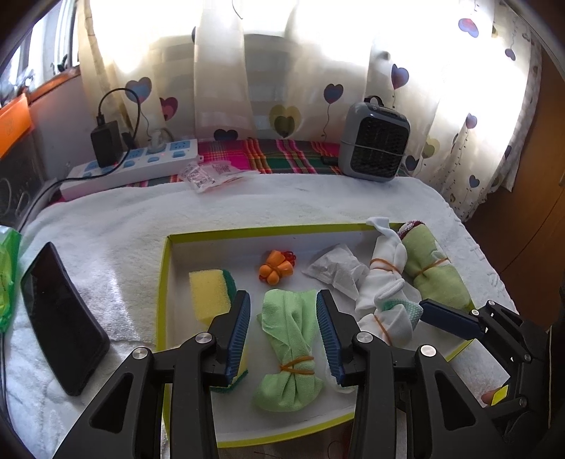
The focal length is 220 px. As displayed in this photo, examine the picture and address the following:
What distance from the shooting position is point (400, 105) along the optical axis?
387 mm

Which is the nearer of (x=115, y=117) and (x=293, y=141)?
(x=115, y=117)

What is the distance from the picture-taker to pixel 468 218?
0.66 metres

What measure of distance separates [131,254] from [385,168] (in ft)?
1.24

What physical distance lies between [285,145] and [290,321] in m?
0.35

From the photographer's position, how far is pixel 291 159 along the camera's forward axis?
0.36 m

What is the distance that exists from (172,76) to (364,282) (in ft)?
1.35

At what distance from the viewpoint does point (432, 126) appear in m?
0.43

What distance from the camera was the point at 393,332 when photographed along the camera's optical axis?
0.12 meters

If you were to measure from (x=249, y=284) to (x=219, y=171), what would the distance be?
0.598ft

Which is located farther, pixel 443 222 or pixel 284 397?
pixel 443 222

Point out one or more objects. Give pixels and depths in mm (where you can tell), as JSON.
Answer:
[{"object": "power strip", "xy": [134, 170], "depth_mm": 251}, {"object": "plastic packet", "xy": [208, 177], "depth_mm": 246}, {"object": "small grey heater", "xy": [374, 147], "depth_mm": 302}, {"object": "yellow sponge", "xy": [210, 293], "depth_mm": 132}, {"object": "black phone", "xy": [60, 318]}, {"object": "orange knot charm", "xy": [275, 270], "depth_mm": 172}]

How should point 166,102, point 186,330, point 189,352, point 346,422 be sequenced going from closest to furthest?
1. point 189,352
2. point 346,422
3. point 186,330
4. point 166,102

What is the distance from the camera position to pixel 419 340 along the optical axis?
0.517ft

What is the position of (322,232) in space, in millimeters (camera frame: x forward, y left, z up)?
(193, -36, 7)

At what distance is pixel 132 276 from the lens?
15.6cm

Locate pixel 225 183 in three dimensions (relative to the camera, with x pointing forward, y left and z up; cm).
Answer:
(25.8, 7.0, 7.0)

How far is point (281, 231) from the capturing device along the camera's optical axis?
7.18 inches
